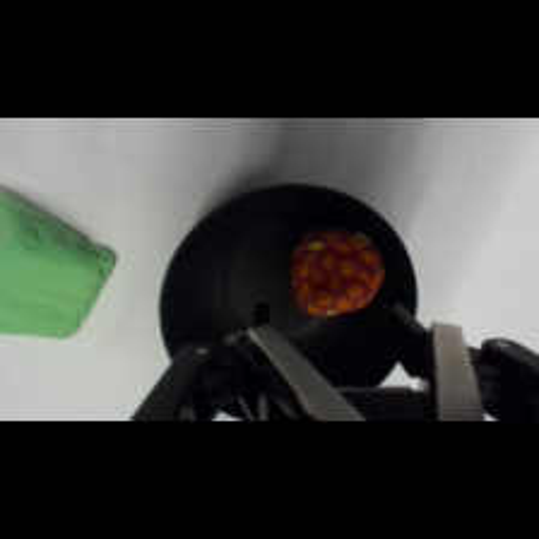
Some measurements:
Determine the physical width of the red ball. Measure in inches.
2.4
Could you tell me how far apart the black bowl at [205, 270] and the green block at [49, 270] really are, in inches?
4.1
